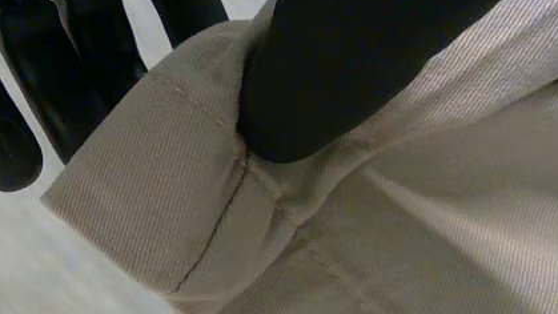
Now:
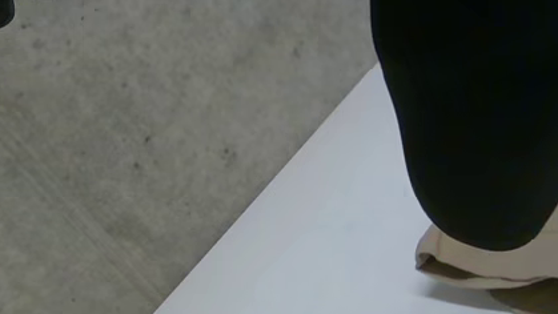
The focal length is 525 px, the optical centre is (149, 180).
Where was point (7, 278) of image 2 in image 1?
out of view
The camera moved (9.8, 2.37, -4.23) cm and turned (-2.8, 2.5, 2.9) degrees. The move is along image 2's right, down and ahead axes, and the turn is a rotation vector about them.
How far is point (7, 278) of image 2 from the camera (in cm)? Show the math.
Match in image 1: out of view, so can't triangulate
Depth: about 62.4 cm
